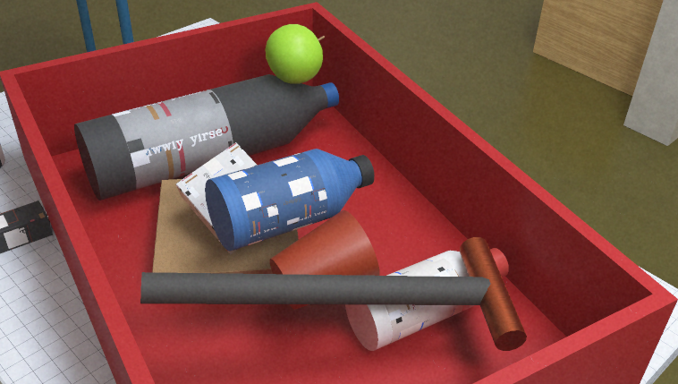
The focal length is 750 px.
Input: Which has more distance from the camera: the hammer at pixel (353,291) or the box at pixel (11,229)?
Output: The box
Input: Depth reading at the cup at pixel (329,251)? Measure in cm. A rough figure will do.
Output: 65 cm
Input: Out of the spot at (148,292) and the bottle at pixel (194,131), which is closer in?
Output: The spot at (148,292)
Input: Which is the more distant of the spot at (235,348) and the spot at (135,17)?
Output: The spot at (135,17)
